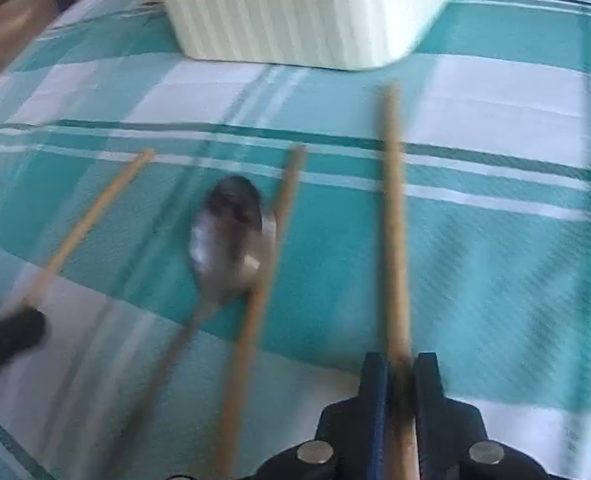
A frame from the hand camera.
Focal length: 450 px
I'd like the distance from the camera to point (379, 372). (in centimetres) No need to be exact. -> Roughly 11 centimetres from the viewpoint.
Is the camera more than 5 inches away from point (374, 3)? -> Yes.
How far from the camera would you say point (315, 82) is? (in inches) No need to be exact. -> Depth: 9 inches.
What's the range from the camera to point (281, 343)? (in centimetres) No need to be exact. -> It's 14 centimetres away.
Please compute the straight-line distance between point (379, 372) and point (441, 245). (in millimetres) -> I get 60 millimetres.
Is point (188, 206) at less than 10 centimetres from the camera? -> No.
